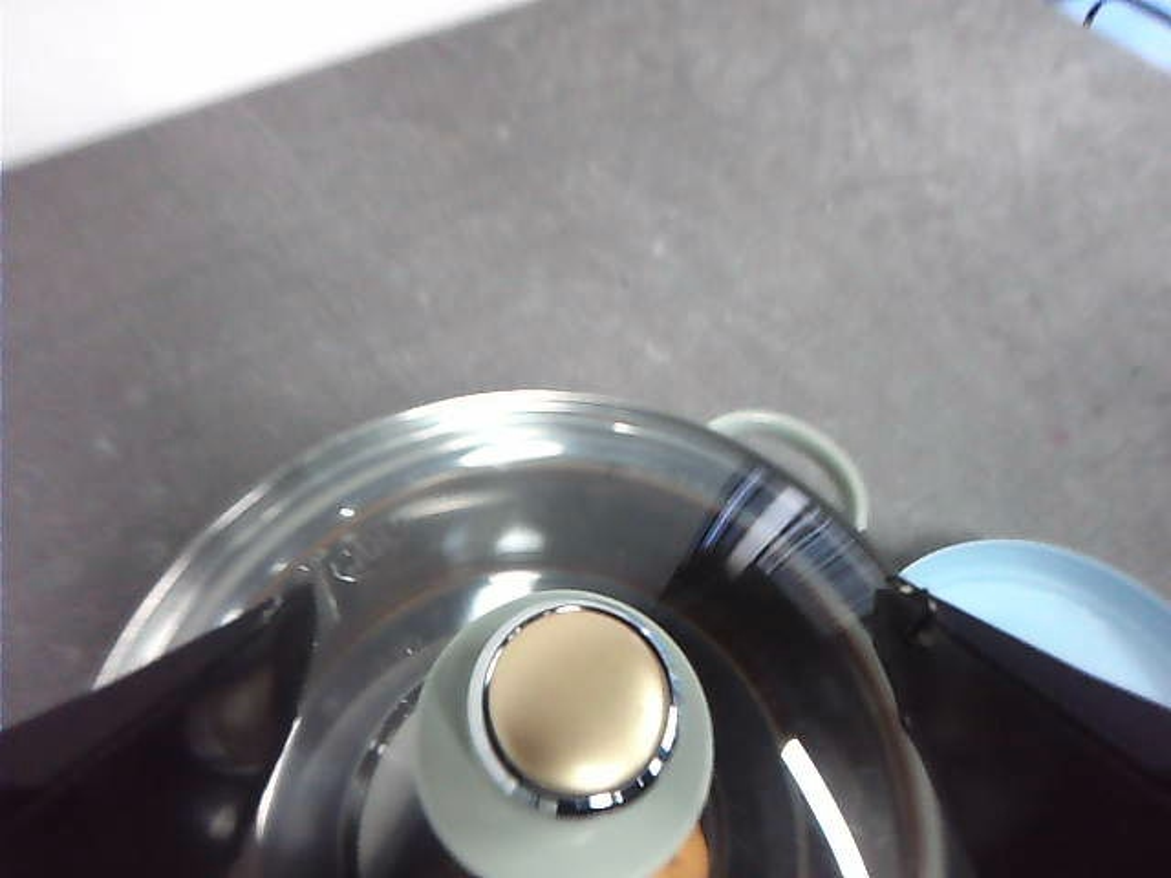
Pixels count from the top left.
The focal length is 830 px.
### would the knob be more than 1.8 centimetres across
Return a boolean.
true

